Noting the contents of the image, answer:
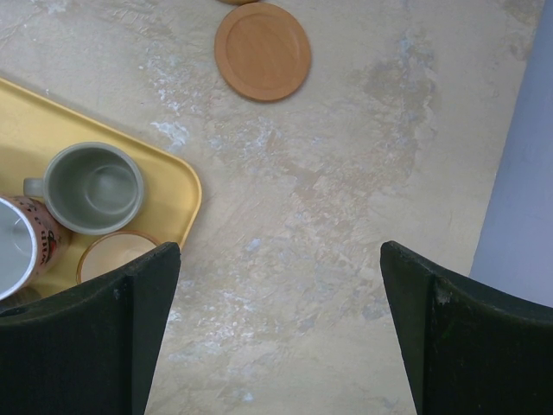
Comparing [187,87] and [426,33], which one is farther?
[426,33]

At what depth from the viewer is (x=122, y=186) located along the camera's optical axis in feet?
0.941

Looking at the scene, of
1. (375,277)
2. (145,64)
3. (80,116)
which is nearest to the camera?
(80,116)

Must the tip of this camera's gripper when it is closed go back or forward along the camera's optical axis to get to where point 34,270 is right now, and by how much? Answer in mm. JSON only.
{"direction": "forward", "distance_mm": 56}

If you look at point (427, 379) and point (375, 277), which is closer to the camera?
point (427, 379)

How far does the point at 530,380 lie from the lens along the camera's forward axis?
0.062 metres

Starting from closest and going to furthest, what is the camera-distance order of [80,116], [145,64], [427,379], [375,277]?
[427,379], [80,116], [145,64], [375,277]

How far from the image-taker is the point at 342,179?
1.122 ft

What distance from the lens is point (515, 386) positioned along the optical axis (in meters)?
0.066

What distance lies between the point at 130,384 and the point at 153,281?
0.108 ft

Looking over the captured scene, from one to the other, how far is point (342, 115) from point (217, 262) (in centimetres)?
18.9

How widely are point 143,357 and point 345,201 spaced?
263 millimetres

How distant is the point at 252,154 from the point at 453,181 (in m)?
0.223

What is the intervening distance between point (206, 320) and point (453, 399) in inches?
10.33

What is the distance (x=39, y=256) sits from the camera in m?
0.205

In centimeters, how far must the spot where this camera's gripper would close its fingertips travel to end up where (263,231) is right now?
17.7

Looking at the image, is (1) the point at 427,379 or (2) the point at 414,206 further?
(2) the point at 414,206

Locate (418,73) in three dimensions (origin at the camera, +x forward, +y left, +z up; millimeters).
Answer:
(356, -144, 147)

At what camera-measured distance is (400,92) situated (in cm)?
35.2

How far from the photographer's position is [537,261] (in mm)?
334

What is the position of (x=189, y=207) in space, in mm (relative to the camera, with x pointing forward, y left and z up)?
(306, 83, 4)

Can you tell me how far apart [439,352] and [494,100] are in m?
0.383

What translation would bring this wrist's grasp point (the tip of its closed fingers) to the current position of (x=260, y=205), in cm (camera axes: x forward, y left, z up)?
(17.5, 1.9, 2.2)

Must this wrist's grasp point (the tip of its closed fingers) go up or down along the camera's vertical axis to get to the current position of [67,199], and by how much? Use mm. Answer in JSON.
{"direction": "up", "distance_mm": 25}

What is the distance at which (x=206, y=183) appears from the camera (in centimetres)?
31.2

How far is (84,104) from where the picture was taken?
28.6 centimetres

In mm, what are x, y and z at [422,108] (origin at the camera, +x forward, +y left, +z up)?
(359, -150, 110)
